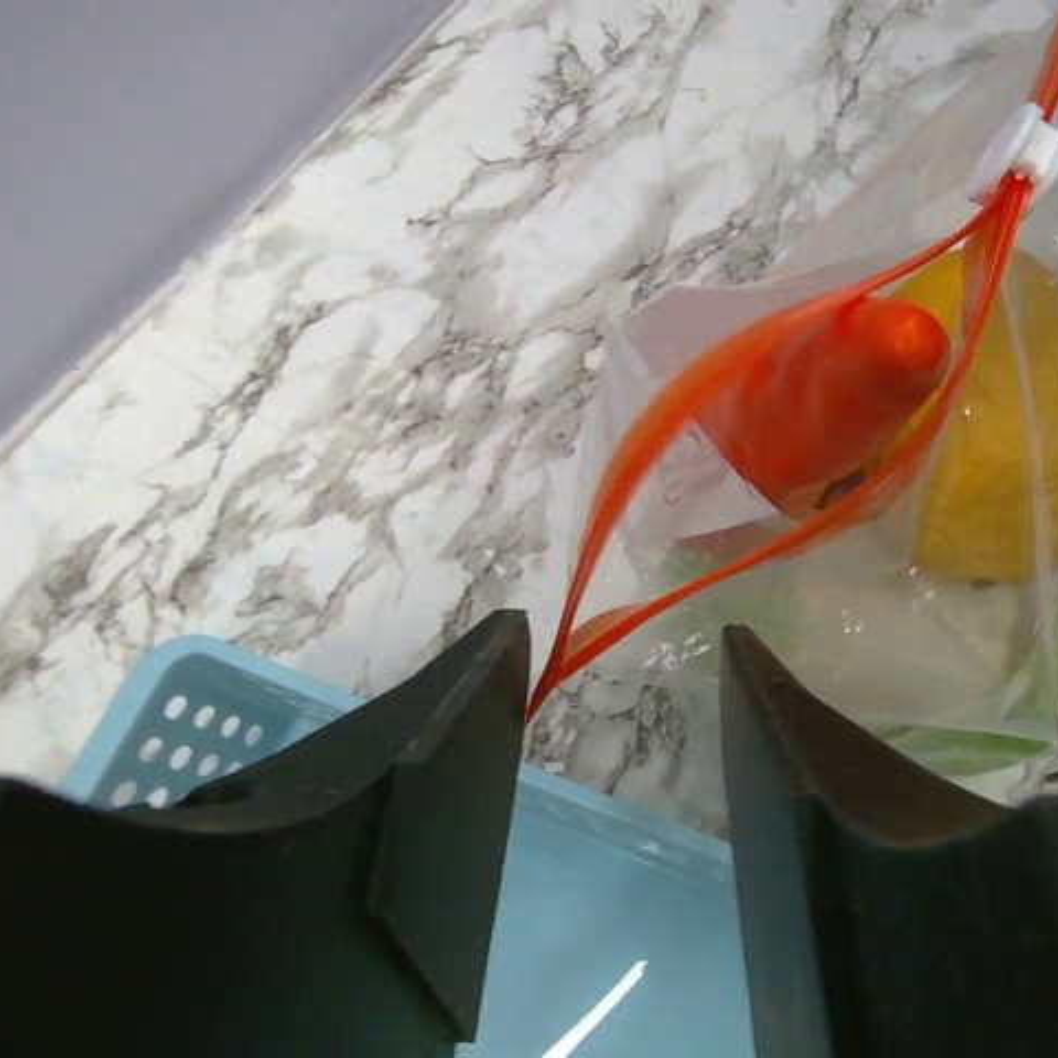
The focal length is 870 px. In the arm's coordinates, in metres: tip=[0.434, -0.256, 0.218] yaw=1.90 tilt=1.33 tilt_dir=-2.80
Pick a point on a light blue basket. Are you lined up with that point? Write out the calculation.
Light blue basket: pixel (616, 942)
Spot straight below the gripper: (679, 814)
Error right in the image ≈ -0.023 m
Error up in the image ≈ -0.044 m
Image right, in the arm's axes = (cos(yaw), sin(yaw)) = (cos(1.90), sin(1.90)) = (-0.323, 0.946)
Image up, in the arm's axes = (-sin(yaw), cos(yaw)) = (-0.946, -0.323)
Move = error right × image right + error up × image up = -0.023 × (-0.323, 0.946) + (-0.044) × (-0.946, -0.323) = (0.049, -0.008) m
New position = tip + move = (0.434, -0.256) + (0.049, -0.008) = (0.483, -0.264) m
Length of the move = √(0.049² + (-0.008)²) = 0.050 m
Lined up (within 0.02 m)? 0.050 ≥ 0.02, so no
